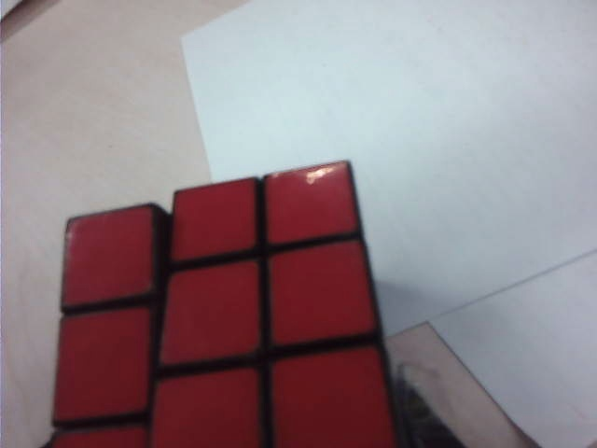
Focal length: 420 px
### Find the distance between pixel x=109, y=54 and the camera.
27.0 cm.

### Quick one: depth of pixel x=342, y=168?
8.5 cm.

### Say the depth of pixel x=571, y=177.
13.0 cm.

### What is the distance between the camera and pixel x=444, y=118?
15.8 cm.

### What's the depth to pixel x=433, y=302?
12.4 cm.

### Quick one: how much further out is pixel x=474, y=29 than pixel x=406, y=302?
4.9 cm.

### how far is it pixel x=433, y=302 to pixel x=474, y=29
12.0 cm.

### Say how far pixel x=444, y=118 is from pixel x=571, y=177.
4.8 cm.

